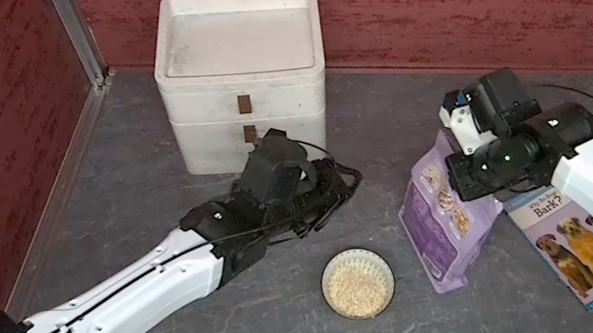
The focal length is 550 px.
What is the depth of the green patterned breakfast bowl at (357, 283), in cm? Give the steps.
True size ≈ 12.1 cm
Endpoints: (319, 283), (395, 283)
Size in the image = 395 - 319 = 76 px
Distance = focal length × true size / size in the image = 550 × 12.1 / 76 = 87.6 cm
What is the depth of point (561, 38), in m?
1.19
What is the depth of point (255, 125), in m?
0.96
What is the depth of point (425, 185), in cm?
88.8
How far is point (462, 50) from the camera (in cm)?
123.2
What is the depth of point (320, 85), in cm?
90.7
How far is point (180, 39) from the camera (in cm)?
94.8
